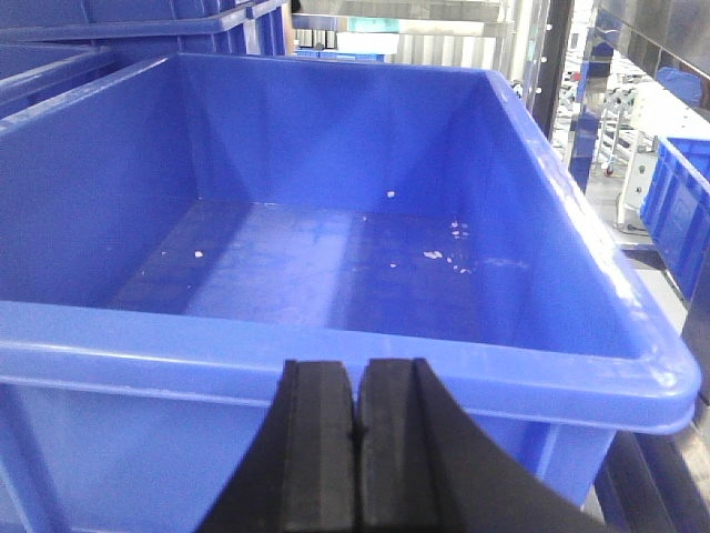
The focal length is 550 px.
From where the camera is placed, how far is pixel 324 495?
75 mm

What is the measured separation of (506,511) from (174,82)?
1.908ft

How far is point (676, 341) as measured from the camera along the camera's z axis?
0.184 meters

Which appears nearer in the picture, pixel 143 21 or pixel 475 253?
pixel 475 253

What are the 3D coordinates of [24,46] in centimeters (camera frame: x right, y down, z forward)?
(-35.0, -21.4, 58.9)

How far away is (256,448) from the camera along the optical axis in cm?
8.4

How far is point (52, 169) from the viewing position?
1.252 ft

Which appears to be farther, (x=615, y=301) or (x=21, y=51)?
(x=21, y=51)

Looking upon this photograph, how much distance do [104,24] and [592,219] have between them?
1.791 feet

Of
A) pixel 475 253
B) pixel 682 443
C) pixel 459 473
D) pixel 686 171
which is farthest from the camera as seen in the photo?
pixel 686 171

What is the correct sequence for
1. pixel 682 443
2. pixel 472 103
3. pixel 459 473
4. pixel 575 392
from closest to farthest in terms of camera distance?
1. pixel 459 473
2. pixel 575 392
3. pixel 682 443
4. pixel 472 103

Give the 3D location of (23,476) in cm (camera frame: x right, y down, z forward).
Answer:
(-13.1, 9.1, 21.9)

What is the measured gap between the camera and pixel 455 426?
0.084 meters

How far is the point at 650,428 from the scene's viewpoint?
0.552 feet

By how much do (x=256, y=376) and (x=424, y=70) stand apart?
1.537 feet

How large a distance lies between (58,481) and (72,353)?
0.287 feet

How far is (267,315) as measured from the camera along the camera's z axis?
0.459 meters

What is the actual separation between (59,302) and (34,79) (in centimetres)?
20.1

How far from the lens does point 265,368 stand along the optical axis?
16.6cm

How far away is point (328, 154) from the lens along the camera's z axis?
613 mm

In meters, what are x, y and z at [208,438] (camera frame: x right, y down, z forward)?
(-0.052, 0.068, 0.197)

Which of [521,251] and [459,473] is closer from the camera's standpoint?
[459,473]

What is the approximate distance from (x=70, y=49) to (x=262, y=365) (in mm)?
553
